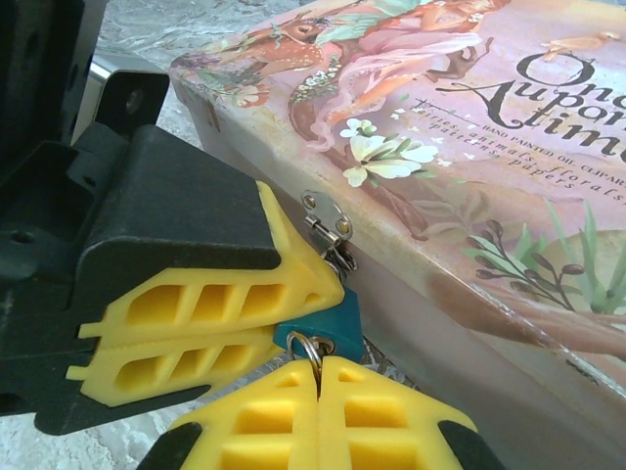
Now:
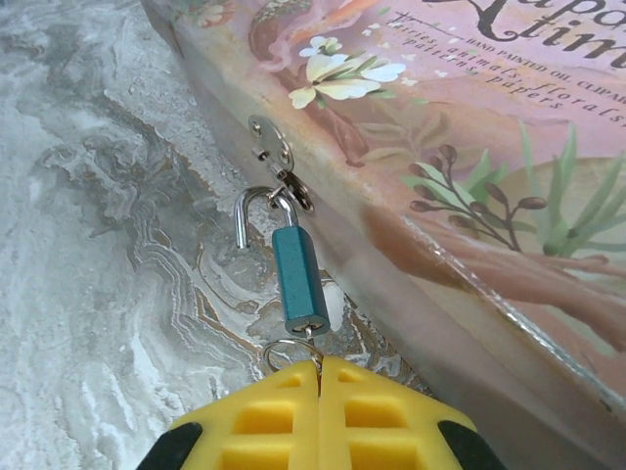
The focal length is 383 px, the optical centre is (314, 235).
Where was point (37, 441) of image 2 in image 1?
[69, 449]
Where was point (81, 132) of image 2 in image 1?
hidden
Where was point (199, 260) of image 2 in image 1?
hidden
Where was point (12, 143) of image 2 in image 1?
hidden
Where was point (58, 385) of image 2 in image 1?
hidden
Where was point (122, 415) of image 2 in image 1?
[152, 423]
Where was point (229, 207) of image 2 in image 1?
hidden
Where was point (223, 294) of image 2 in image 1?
hidden
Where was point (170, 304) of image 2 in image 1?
hidden
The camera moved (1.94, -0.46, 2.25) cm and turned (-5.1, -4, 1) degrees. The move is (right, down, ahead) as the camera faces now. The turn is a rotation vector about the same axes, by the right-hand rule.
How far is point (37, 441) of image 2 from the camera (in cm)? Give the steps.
In image 1: (69, 449)
Lens distortion: small
Without the rotation = (69, 449) rotated by (5.1, 4, -1) degrees = (118, 403)
Parallax in x = 118 - 37 = 81 px
Pixels from centre = 118 - 314 = -196 px
Depth = (focal length * move right - pixels from centre * move ahead) / parallax = (383 * 1.94 - (-196) * 2.25) / 81 = (743.02 - (-441)) / 81 = 1184.02 / 81 = 14.6 cm
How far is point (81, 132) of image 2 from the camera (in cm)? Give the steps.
In image 1: hidden, so can't triangulate
Depth by eye ~ 26.3 cm
